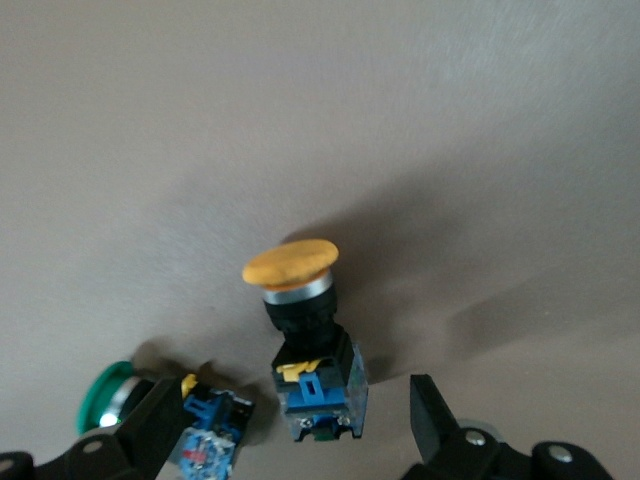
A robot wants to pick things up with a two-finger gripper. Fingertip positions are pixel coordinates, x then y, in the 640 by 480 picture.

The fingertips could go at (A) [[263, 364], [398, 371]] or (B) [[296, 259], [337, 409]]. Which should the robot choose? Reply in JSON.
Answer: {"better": "A", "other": "finger_hits_object"}

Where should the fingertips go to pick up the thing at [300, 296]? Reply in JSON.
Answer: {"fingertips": [[263, 336], [377, 326]]}

